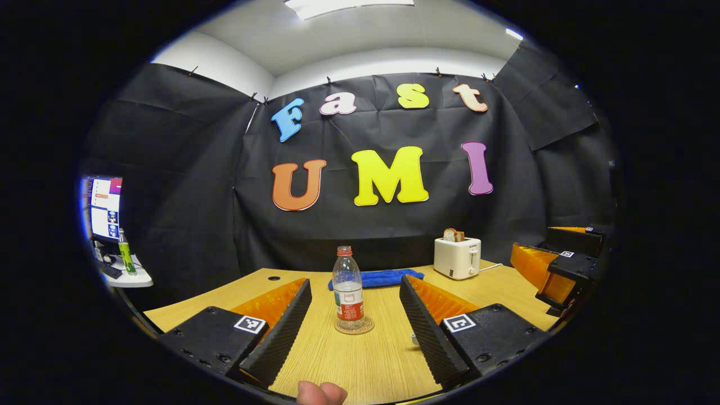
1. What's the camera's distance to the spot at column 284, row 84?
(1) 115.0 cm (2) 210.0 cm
1
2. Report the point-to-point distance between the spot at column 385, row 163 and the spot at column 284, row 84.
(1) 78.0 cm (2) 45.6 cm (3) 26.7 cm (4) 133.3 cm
4
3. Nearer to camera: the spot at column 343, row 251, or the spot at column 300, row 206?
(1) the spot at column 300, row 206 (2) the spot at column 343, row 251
2
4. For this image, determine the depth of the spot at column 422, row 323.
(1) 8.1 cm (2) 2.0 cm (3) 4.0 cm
1
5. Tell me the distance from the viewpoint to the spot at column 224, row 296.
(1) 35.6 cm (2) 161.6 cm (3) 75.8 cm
1
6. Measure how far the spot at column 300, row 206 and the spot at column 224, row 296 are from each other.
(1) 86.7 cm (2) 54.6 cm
2
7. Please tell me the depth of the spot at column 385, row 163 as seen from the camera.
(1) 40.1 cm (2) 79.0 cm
2
